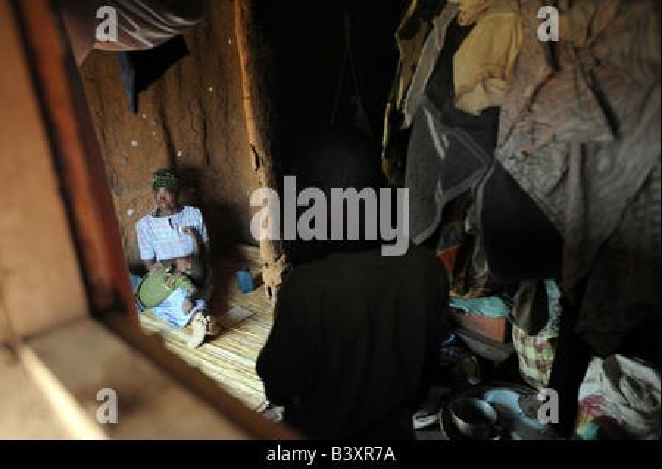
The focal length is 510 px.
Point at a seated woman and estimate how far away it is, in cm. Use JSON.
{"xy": [175, 244], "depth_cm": 303.9}
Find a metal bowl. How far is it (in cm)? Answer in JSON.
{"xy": [474, 418], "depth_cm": 195.0}
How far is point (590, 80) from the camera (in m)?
1.17
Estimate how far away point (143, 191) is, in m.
3.23
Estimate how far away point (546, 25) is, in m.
1.22
